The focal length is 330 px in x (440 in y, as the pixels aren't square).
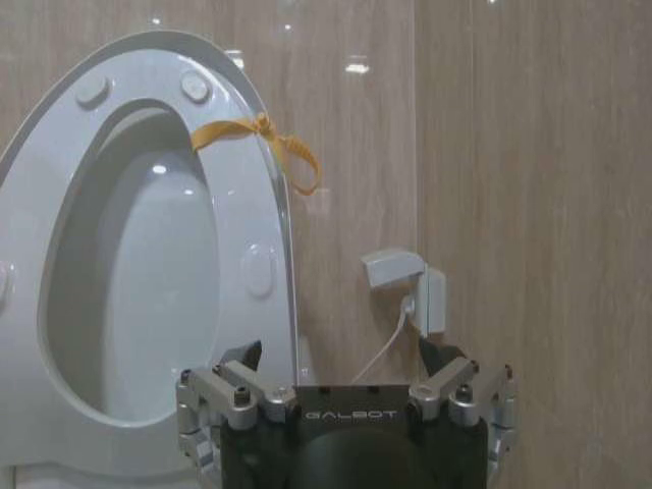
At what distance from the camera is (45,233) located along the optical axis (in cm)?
36.7

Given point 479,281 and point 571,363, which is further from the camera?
point 479,281

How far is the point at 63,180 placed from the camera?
38.2cm

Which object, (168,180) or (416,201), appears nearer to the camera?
(168,180)

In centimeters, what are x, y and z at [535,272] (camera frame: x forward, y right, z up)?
(43.9, 27.5, -2.3)

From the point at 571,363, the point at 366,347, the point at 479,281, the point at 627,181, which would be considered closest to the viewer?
the point at 627,181

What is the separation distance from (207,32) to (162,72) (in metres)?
0.326

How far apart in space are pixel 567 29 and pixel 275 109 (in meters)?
0.502

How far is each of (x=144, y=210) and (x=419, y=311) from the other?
48.2 cm

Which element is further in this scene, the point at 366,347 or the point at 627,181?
the point at 366,347

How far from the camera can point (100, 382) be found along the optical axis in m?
0.402

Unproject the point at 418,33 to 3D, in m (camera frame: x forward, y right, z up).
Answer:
(0.715, 0.193, 0.353)

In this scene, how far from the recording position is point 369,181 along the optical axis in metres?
0.696

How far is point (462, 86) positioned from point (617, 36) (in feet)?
0.986

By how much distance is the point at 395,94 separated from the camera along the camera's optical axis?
27.84 inches

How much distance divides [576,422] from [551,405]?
3.8cm

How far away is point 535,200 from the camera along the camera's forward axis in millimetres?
432

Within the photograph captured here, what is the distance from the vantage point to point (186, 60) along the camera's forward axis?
1.406 ft

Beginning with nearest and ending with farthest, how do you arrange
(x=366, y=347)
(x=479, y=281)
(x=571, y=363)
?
(x=571, y=363)
(x=479, y=281)
(x=366, y=347)

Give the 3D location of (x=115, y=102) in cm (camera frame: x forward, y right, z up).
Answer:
(40.6, -26.5, 13.7)

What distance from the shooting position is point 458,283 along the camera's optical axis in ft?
2.086

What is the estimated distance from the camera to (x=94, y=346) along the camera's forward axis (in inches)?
15.92

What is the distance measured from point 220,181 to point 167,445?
229 millimetres
